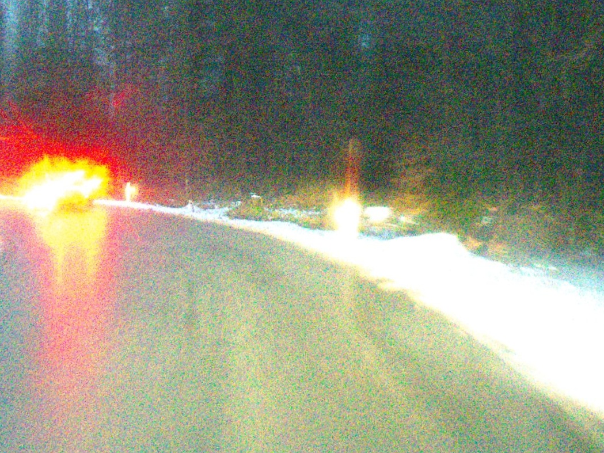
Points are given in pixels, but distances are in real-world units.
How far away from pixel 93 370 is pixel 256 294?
4364 mm

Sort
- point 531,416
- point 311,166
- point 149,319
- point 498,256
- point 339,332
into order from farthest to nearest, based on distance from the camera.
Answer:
point 311,166 → point 498,256 → point 149,319 → point 339,332 → point 531,416

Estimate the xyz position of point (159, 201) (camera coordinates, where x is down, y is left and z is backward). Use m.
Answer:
(-1.25, 7.28, -47.43)

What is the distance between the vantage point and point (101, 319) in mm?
10175

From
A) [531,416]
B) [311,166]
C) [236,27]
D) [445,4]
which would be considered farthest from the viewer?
[236,27]

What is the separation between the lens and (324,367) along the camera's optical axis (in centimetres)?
752

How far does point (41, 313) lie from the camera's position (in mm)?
10655

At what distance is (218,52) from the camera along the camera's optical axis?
2092 inches

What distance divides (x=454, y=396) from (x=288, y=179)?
57.6m

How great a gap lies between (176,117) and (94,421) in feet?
172

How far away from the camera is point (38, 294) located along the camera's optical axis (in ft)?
40.6

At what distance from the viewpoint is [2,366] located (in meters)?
7.70

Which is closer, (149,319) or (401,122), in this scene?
(149,319)

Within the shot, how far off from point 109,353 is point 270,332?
174 centimetres

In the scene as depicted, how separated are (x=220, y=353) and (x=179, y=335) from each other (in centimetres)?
110

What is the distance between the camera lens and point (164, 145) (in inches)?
2147

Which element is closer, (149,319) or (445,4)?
(149,319)

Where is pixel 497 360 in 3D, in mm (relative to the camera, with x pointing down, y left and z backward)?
(1080, -1655, -7945)

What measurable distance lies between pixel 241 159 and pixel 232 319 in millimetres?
45873

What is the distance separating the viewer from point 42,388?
6899mm

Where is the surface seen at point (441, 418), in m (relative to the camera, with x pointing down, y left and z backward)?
(1.18, -0.90, -6.06)

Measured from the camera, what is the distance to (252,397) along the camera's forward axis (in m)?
6.62
